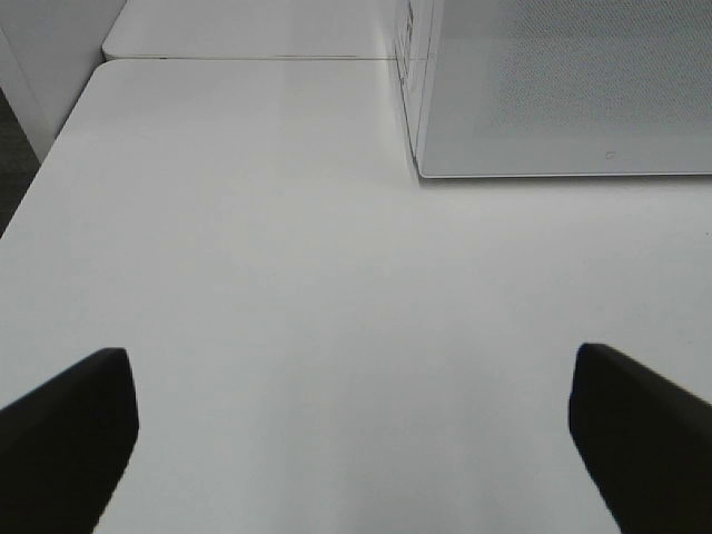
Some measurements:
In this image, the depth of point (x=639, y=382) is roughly 10cm.
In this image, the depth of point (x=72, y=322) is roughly 42cm.
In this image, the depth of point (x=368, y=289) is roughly 44cm.
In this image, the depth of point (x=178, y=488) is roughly 34cm.
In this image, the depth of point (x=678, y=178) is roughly 52cm.
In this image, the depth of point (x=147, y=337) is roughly 41cm.
